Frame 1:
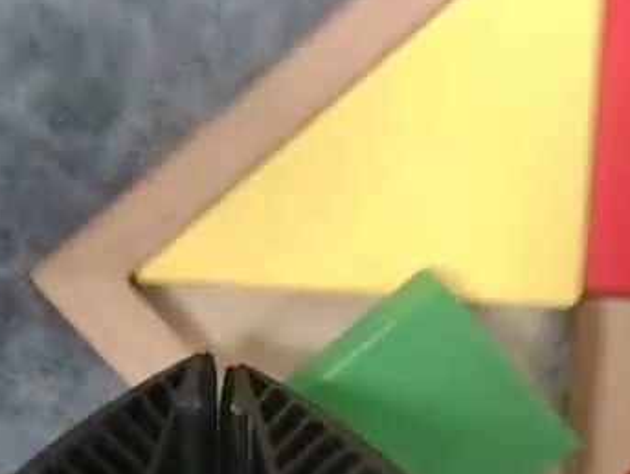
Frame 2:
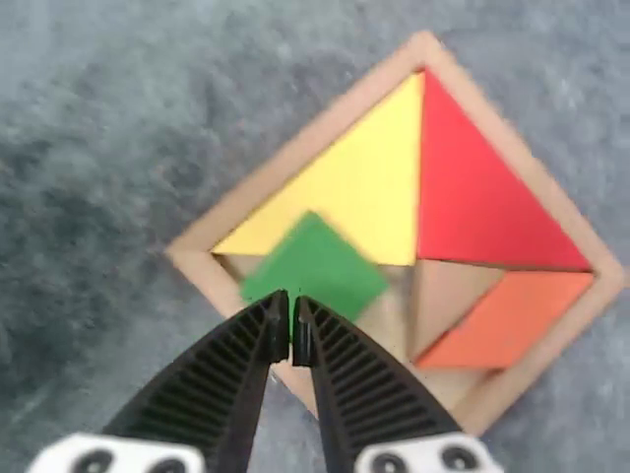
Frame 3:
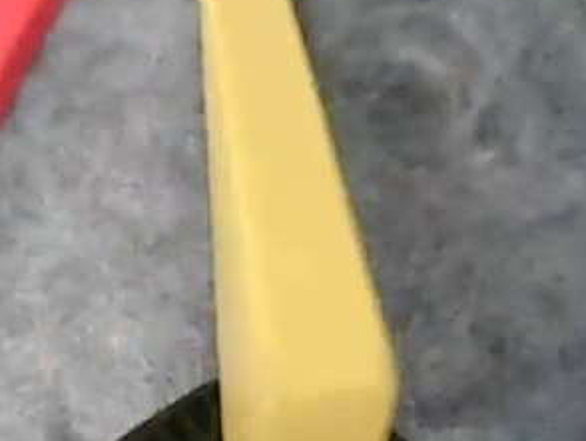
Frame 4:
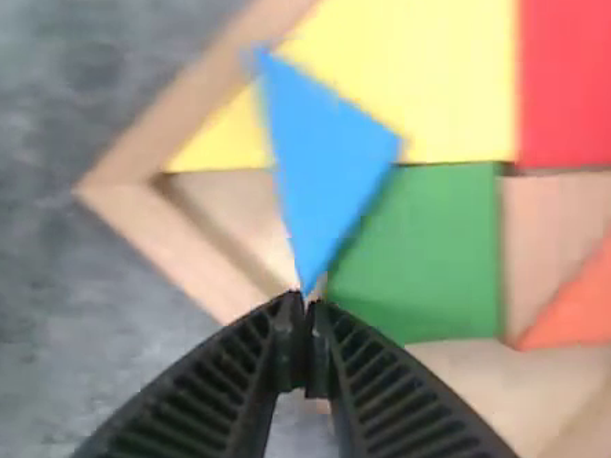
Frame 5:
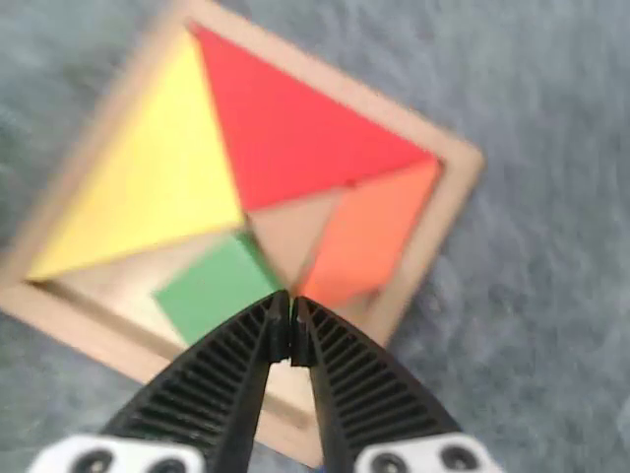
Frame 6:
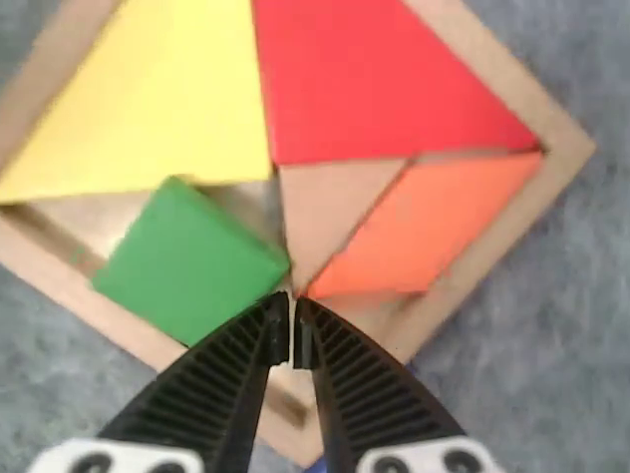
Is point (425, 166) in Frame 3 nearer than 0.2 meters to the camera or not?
yes
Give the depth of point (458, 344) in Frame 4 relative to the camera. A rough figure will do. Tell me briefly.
The camera is 0.13 meters from point (458, 344) in Frame 4.
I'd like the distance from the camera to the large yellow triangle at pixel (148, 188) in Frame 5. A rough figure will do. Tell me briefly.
Roughly 0.15 meters from the viewpoint.
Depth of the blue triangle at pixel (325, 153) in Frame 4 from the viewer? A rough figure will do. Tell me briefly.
Depth: 0.12 meters.
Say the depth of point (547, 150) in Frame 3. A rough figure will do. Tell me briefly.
I'd estimate 0.11 meters.
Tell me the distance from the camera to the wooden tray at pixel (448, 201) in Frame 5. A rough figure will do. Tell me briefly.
Depth: 0.15 meters.
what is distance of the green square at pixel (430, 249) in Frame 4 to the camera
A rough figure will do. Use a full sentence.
The camera is 0.13 meters from the green square at pixel (430, 249) in Frame 4.
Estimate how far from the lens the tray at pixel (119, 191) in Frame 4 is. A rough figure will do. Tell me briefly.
About 0.12 meters.
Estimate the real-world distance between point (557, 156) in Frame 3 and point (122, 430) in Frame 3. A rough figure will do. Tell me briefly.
Roughly 0.07 meters in a straight line.
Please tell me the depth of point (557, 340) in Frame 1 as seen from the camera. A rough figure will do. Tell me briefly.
Roughly 0.14 meters.
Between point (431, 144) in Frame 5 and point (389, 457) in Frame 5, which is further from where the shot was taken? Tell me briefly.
Point (431, 144) in Frame 5 lies farther out.
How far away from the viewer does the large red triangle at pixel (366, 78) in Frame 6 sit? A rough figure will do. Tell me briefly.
Estimated at 0.11 meters.
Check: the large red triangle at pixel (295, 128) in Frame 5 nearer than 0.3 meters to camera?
yes
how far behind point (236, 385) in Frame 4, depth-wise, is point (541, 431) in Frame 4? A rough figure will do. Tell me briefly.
Looks like 0.03 meters.
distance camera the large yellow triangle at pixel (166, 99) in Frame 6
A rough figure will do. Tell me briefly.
That's 0.11 meters.
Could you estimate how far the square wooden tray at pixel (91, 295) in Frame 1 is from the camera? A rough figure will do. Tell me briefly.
It's about 0.12 meters away.
